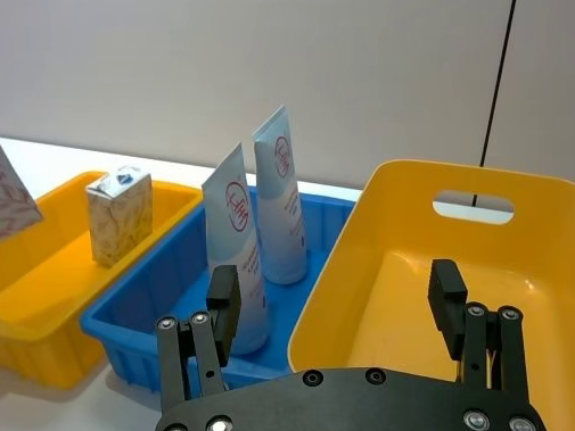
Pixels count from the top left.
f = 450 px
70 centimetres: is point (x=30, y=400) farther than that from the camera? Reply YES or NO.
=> NO
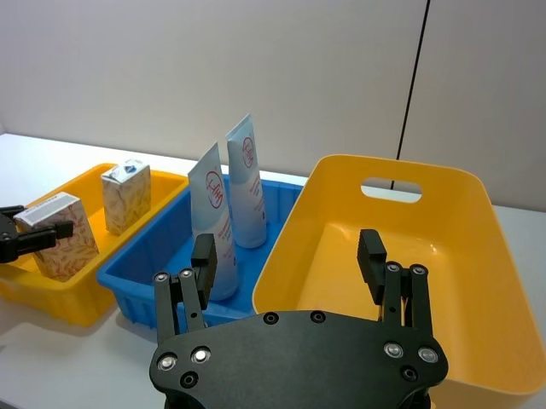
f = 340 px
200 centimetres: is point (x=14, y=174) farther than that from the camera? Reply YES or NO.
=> NO
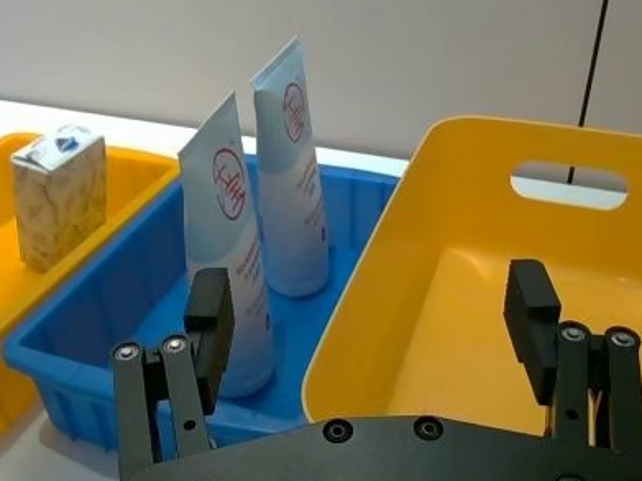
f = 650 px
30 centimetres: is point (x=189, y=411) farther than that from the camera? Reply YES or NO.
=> NO
